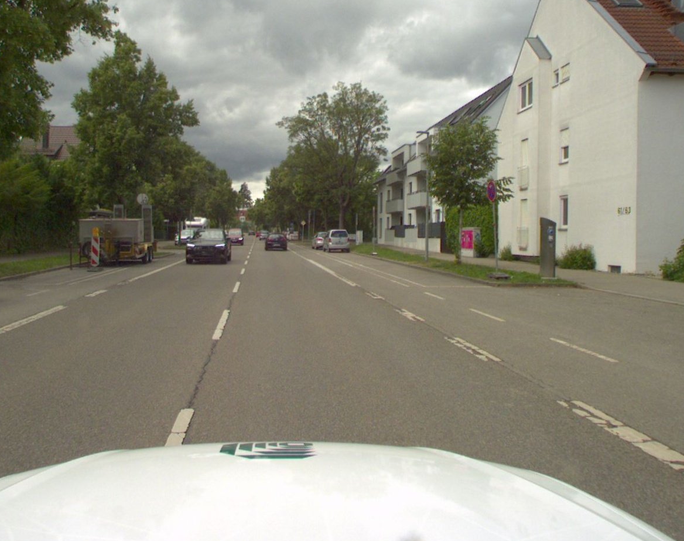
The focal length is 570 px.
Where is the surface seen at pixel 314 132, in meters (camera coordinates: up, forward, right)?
(13.18, 54.22, -2.94)

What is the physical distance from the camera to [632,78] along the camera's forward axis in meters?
20.2

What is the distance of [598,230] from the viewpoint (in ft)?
73.1

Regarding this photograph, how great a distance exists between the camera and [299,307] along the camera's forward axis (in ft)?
38.2

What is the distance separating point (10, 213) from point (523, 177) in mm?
23781

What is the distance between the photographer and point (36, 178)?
26341mm

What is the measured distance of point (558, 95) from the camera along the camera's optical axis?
81.7 feet

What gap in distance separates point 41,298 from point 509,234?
76.7 ft

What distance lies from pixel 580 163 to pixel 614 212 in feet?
9.50

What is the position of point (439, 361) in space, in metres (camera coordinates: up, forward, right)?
(-1.04, 7.12, 1.10)

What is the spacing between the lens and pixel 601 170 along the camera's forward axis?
22.0 meters

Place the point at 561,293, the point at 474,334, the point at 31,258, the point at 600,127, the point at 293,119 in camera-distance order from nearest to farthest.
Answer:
the point at 474,334, the point at 561,293, the point at 600,127, the point at 31,258, the point at 293,119

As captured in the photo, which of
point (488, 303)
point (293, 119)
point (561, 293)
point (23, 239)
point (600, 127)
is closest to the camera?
point (488, 303)

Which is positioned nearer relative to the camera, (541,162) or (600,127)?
(600,127)

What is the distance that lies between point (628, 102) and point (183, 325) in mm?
17704

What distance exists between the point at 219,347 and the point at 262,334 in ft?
3.66

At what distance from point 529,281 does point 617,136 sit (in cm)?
750

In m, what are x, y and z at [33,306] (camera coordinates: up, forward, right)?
(-0.73, 10.83, -6.31)

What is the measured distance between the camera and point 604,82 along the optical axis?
71.2 feet

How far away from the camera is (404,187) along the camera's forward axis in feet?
178

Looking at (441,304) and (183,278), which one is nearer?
(441,304)

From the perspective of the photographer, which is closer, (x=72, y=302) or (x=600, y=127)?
(x=72, y=302)

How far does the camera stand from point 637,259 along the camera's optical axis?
66.1 ft
